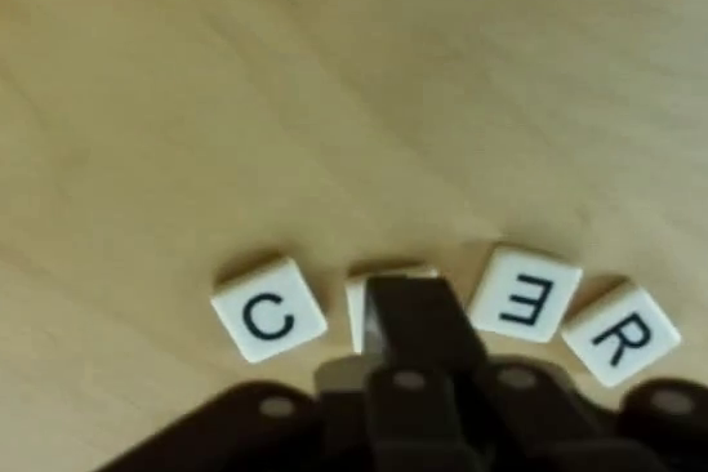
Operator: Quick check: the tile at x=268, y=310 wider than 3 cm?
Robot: no
